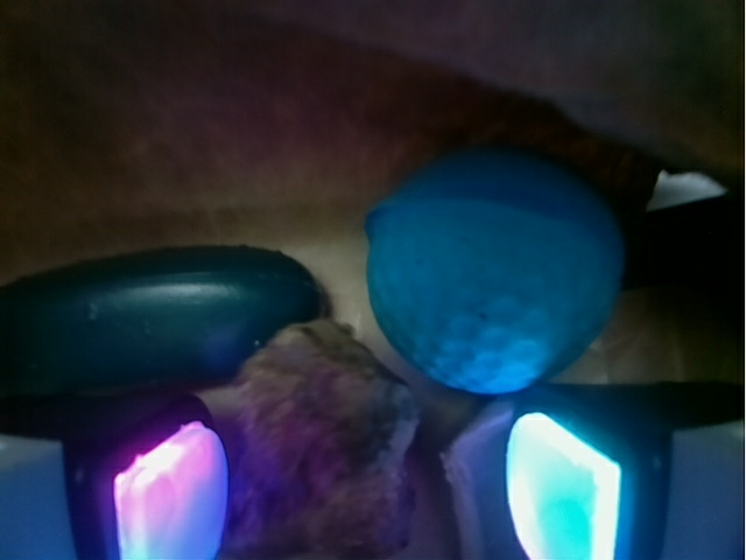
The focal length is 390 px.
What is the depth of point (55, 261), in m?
0.077
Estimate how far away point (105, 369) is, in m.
0.062
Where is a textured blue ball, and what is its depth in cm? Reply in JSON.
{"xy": [495, 273], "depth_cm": 5.1}
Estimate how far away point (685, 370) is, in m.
0.076
